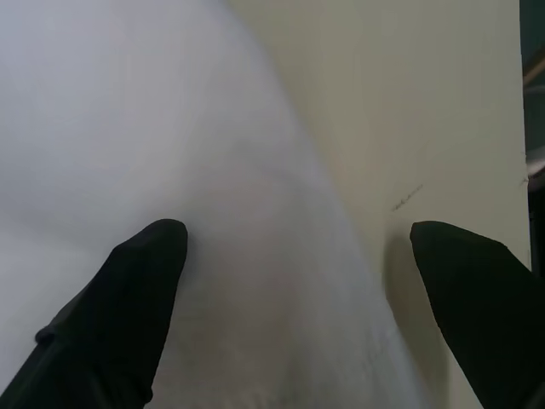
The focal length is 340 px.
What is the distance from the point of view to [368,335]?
90 mm

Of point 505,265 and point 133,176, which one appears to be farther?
point 133,176

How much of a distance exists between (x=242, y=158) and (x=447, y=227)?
6.0cm

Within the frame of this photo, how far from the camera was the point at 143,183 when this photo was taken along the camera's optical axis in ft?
0.316

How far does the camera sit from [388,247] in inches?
4.07

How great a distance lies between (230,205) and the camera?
0.322ft

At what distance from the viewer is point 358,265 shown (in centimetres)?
9.7

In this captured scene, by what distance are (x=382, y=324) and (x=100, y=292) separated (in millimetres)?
70

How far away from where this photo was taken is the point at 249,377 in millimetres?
83

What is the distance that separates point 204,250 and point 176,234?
0.040 feet

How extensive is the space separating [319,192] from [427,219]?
41 millimetres

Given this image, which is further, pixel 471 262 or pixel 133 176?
pixel 133 176

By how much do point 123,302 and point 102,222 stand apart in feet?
0.118

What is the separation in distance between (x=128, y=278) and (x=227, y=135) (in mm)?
51

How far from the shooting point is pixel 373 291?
0.310 ft

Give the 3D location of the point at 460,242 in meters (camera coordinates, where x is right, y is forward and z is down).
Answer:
(0.044, 0.078, 0.008)

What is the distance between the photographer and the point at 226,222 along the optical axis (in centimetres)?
9.7

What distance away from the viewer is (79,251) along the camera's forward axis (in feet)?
0.293

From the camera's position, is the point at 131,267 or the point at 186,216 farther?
the point at 186,216

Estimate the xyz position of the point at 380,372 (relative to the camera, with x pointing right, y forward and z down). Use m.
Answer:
(0.028, 0.088, 0.044)

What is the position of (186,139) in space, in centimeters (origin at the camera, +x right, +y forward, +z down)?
(-2.5, 9.9, -2.0)
